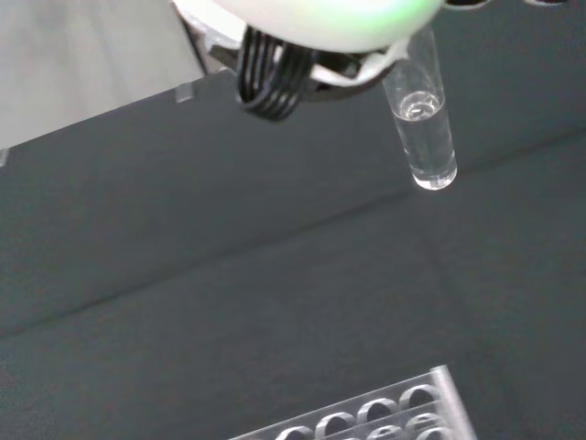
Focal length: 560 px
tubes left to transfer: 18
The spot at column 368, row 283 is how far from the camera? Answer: 17.9 inches
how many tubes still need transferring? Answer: 18 tubes
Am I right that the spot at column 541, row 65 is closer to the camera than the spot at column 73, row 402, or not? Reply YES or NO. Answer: NO
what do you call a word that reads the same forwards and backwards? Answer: It's called a palindrome, like "level".
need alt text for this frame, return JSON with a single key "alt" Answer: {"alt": "Wrist camera view of a robot gripper near a clear tube of liquid above a dark surface, with a transparent rack at the bottom edge"}
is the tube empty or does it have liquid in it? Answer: Partly filled with liquid
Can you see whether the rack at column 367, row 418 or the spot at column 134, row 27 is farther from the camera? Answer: The spot at column 134, row 27
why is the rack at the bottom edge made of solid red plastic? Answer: It isn't red, it's clear
